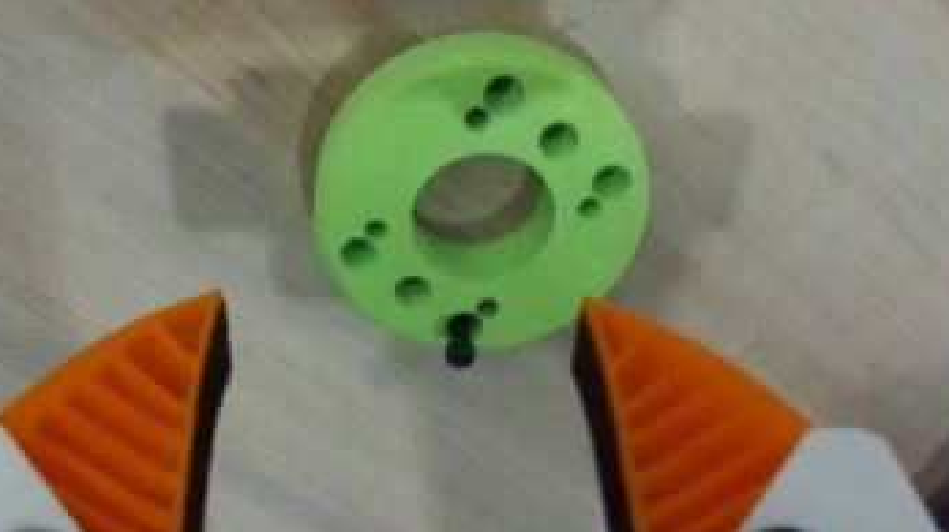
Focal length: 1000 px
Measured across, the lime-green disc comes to 3.4 inches.
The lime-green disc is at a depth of 9.5 inches.
